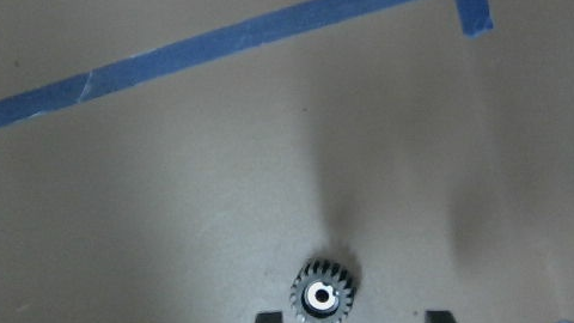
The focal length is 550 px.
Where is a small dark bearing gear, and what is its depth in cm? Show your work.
Pixel: (324, 286)
Opposite edges: (292, 285), (352, 300)
Size in pixels = sqrt((352 - 292)**2 + (300 - 285)**2) = 62 px
Actual size ~ 2.2 cm
Distance from the camera = focal length * actual size / size in pixels = 550 * 2.2 / 62 = 19.5 cm
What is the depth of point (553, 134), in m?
0.181
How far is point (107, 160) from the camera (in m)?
0.204
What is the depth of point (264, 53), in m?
0.192
